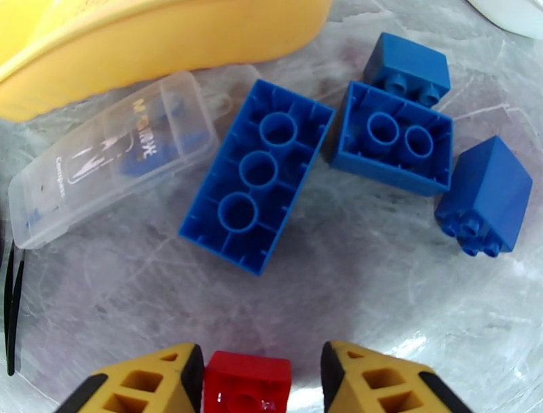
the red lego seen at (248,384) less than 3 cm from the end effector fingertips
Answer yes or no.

Yes.

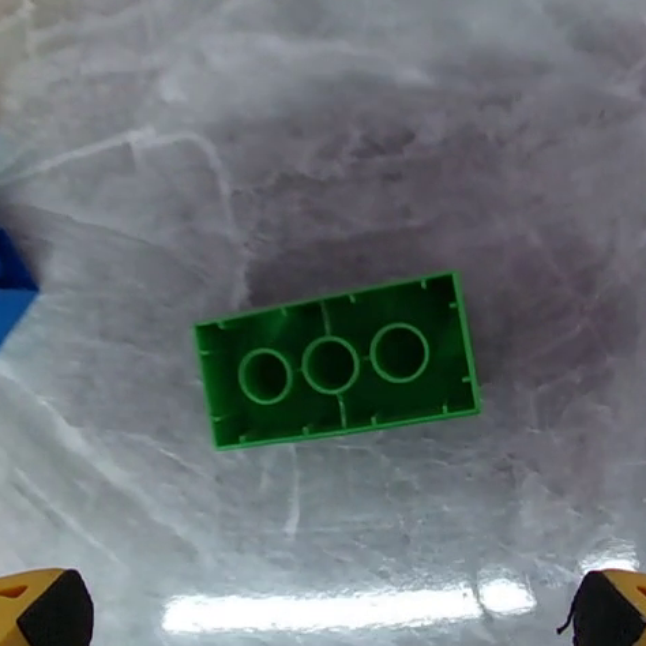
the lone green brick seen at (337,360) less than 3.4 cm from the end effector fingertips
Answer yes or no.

No.

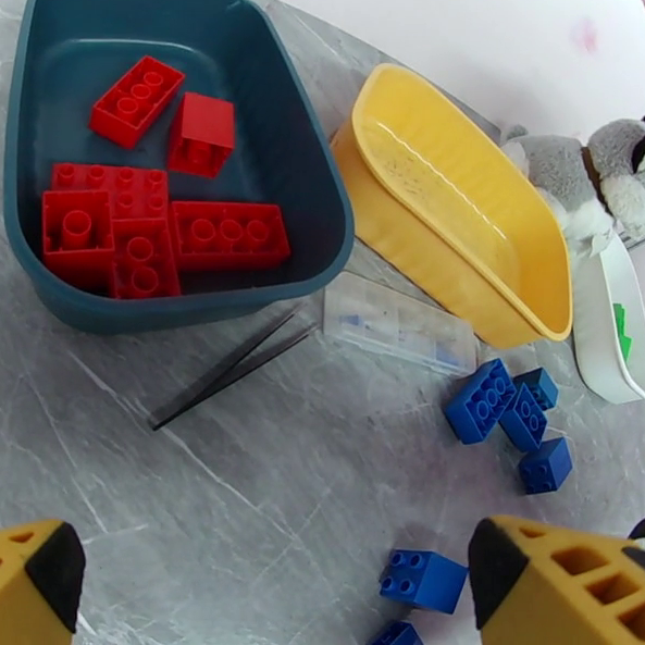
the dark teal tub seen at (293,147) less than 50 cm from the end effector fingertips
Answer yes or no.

Yes.

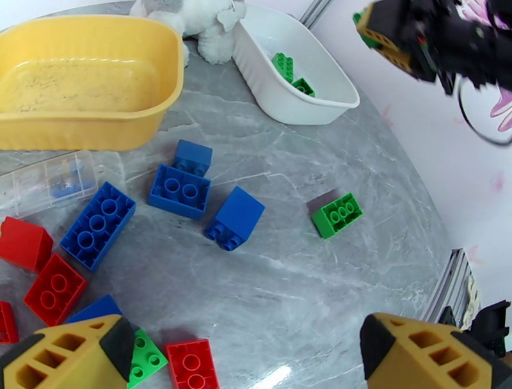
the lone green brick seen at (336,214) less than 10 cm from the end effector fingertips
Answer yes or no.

No.

